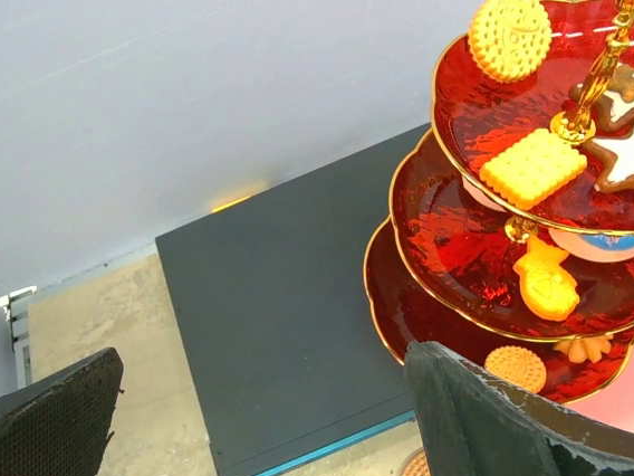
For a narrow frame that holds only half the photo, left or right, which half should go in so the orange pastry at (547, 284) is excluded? Left
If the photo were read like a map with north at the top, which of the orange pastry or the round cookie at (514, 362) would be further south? The round cookie
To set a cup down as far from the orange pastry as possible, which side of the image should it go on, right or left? Left
